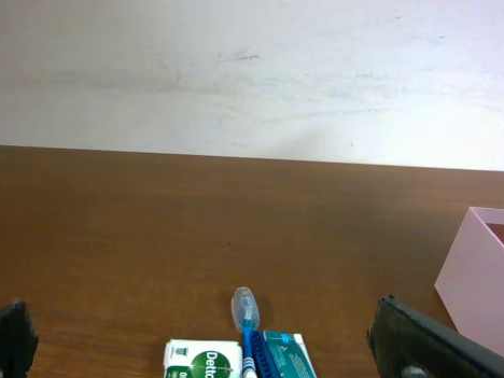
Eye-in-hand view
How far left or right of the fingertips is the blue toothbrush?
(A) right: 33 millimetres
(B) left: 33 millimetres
A

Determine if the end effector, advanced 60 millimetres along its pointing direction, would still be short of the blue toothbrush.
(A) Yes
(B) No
A

